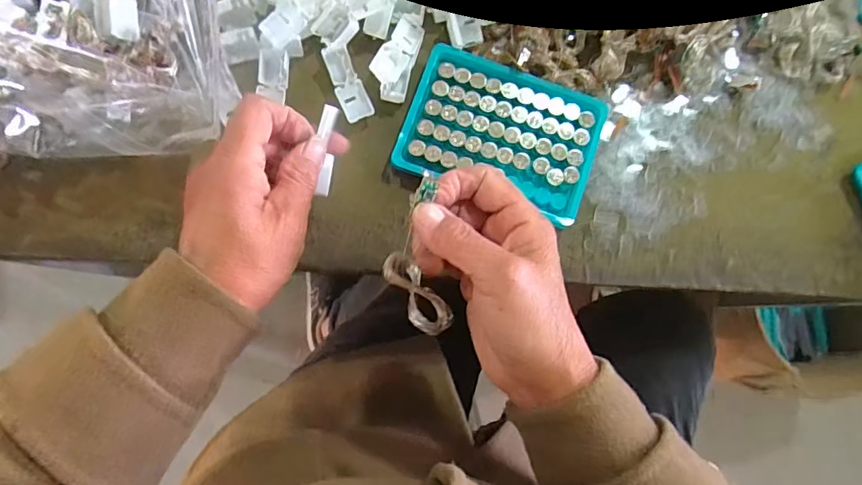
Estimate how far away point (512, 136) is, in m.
0.338
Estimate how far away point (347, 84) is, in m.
0.341
